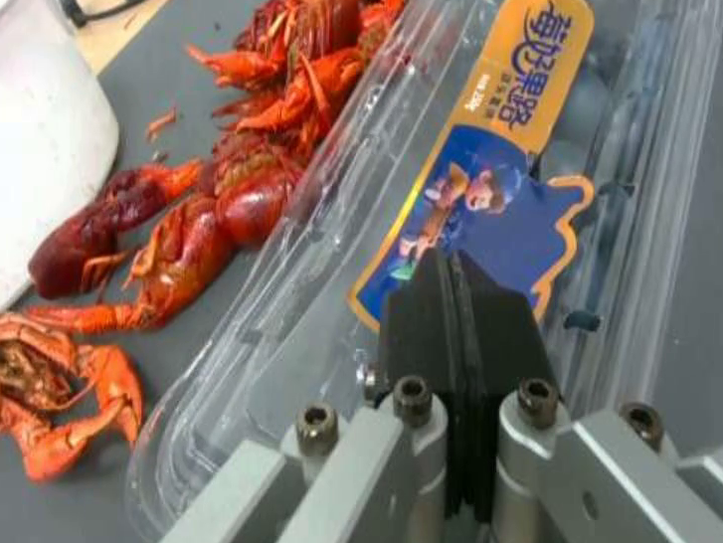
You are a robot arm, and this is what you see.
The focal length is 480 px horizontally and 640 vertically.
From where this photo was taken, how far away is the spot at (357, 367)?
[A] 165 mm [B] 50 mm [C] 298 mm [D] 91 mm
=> [A]
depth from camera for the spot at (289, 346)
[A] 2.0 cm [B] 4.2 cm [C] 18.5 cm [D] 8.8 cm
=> [C]
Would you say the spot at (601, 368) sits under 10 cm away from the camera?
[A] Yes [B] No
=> [B]
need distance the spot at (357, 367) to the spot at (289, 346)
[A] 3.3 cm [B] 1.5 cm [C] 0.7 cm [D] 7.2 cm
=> [A]
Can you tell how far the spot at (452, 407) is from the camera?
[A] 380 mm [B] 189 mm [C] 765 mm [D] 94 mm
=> [D]
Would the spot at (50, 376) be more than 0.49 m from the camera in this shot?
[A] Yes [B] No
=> [B]
